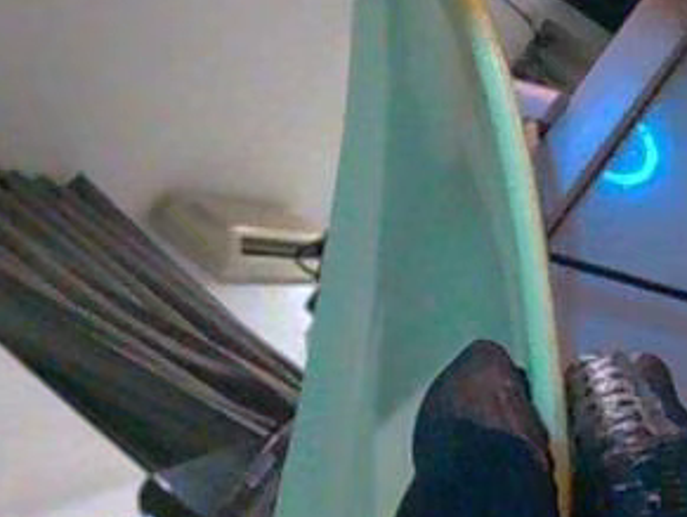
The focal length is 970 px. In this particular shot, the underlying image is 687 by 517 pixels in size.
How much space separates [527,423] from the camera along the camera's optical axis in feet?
0.248

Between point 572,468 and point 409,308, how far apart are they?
0.107 metres

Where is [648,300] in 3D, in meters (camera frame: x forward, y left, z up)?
(0.585, -0.193, -0.028)

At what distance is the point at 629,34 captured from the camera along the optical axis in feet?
1.824

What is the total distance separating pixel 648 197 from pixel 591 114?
6.5cm

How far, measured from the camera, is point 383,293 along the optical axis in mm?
193

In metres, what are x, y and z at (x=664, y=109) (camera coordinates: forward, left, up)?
(0.577, -0.199, 0.091)

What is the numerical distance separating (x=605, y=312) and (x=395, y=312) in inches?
17.14

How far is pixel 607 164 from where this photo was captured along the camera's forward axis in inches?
23.07

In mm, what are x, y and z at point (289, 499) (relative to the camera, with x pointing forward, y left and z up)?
(245, 13, -62)

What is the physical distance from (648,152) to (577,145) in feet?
0.156

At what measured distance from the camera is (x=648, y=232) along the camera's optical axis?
1.918ft

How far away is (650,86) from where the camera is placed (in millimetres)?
563

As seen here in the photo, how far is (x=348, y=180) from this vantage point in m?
0.210

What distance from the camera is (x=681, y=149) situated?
1.887 feet

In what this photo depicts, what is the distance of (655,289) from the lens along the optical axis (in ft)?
1.907
